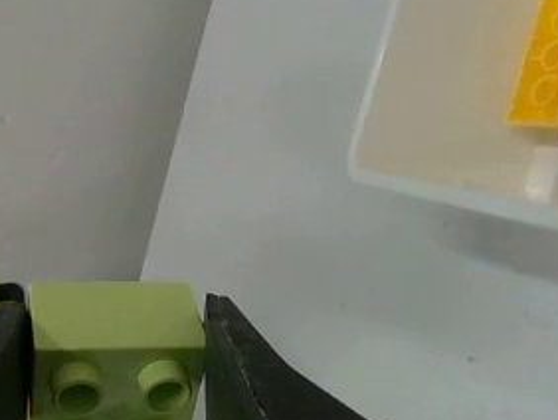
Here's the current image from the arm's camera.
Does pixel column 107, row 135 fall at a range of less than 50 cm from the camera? No
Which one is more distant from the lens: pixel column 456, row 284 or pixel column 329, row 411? Pixel column 456, row 284
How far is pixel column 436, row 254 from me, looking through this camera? About 43.2 cm
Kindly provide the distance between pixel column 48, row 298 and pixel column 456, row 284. About 30.5 cm
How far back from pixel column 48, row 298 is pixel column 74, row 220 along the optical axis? About 68.7 cm
